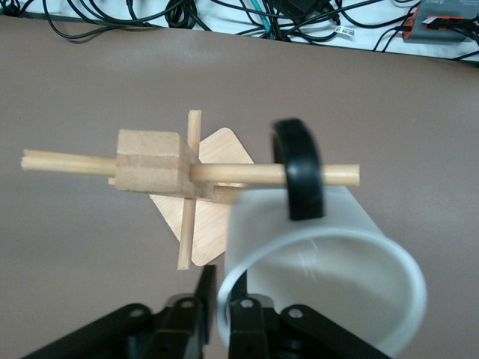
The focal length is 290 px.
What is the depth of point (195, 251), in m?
0.437
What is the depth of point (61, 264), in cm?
44.1
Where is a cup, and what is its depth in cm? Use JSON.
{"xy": [333, 263], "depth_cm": 20.9}
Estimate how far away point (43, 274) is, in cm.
43.9
